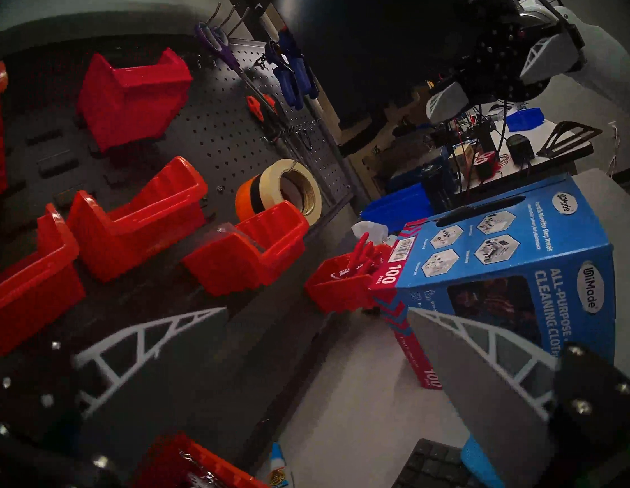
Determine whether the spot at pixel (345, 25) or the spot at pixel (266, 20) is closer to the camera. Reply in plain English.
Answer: Between the spot at pixel (266, 20) and the spot at pixel (345, 25), the nearer to the camera turns out to be the spot at pixel (345, 25).
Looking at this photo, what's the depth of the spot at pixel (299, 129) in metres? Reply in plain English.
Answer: The spot at pixel (299, 129) has a depth from the camera of 0.697 m.
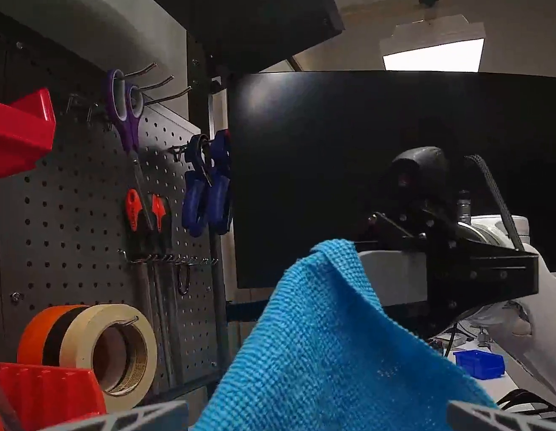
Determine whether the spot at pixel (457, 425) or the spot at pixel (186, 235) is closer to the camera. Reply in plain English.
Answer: Between the spot at pixel (186, 235) and the spot at pixel (457, 425), the nearer to the camera turns out to be the spot at pixel (457, 425).
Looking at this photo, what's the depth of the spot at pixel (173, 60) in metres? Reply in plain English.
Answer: The spot at pixel (173, 60) has a depth from the camera of 1.039 m.
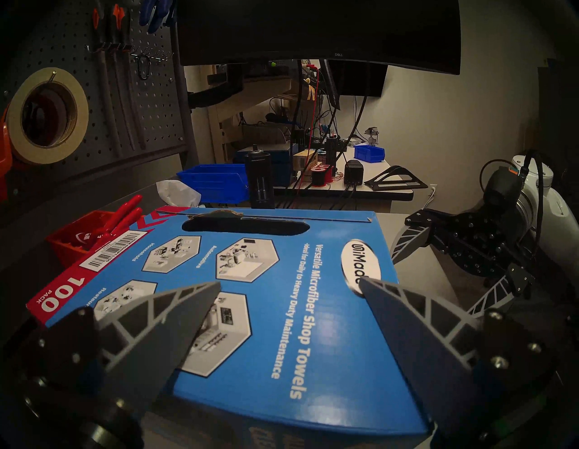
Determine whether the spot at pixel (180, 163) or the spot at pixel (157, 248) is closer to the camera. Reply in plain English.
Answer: Between the spot at pixel (157, 248) and the spot at pixel (180, 163), the nearer to the camera turns out to be the spot at pixel (157, 248).
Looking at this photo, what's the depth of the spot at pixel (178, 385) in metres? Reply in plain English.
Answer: The spot at pixel (178, 385) has a depth from the camera of 0.073 m.
